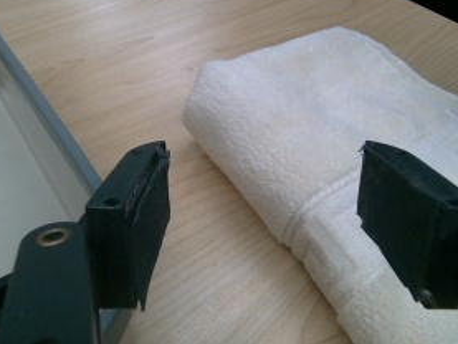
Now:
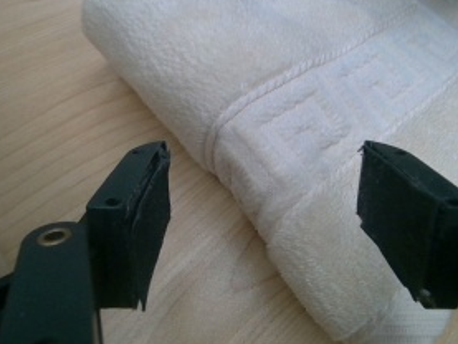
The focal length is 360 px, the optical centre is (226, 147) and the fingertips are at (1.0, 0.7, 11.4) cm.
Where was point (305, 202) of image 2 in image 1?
[371, 279]
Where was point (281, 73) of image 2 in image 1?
[349, 174]
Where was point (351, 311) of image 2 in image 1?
out of view
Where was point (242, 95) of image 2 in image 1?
[321, 190]
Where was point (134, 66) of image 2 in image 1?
[231, 157]
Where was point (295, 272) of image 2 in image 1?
[363, 334]
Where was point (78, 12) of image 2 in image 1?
[172, 98]
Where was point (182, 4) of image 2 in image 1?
[272, 113]
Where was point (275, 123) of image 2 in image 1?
[346, 214]
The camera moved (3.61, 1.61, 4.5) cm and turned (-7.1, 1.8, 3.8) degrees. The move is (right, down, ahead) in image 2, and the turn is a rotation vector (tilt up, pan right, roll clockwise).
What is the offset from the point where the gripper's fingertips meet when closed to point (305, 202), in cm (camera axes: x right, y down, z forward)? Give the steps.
In image 1: (371, 279)
Lens distortion: small
With the camera's turn undone = (371, 279) rotated by (7.1, -1.8, -3.8) degrees = (360, 220)
Disparity in x = 360 - 305 = 55 px
Pixels from centre = 360 - 226 = 134 px
Depth = (focal length * move right - pixels from centre * move ahead) / disparity = (360 * 3.61 - 134 * 4.5) / 55 = (1299.6 - 603) / 55 = 696.6 / 55 = 12.7 cm
Right of the camera = (x - centre x) * depth / focal length = (305 - 226) * 12.7 / 360 = 2.8 cm
Down from the camera = (y - centre y) * depth / focal length = (202 - 147) * 12.7 / 360 = 1.9 cm
From the fingertips = (right, down, depth) - fingertips = (2.8, 1.9, 12.7) - (1.0, 0.7, 11.4) = (1.8, 1.2, 1.3) cm
Would closing now pinch that exact spot? maybe
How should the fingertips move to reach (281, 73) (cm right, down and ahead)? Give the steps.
In image 1: (349, 174)
Lens distortion: small
With the camera's turn undone = (349, 174) rotated by (7.1, -1.8, -3.8) degrees = (336, 122)
Disparity in x = 336 - 281 = 55 px
Pixels from centre = 336 - 226 = 110 px
Depth = (focal length * move right - pixels from centre * move ahead) / disparity = (360 * 3.61 - 110 * 4.5) / 55 = (1299.6 - 495) / 55 = 804.6 / 55 = 14.6 cm
Right of the camera = (x - centre x) * depth / focal length = (281 - 226) * 14.6 / 360 = 2.2 cm
Down from the camera = (y - centre y) * depth / focal length = (73 - 147) * 14.6 / 360 = -3.0 cm
From the fingertips = (right, down, depth) - fingertips = (2.2, -3.0, 14.6) - (1.0, 0.7, 11.4) = (1.2, -3.7, 3.2) cm
Would closing now pinch that exact spot? no
